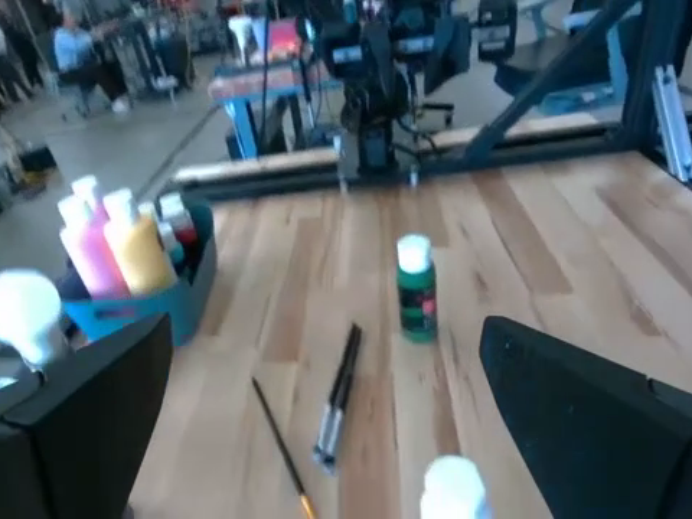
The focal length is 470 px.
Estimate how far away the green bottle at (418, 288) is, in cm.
39.6
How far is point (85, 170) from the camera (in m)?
3.990
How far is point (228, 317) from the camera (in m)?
0.525
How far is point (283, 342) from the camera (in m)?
0.472
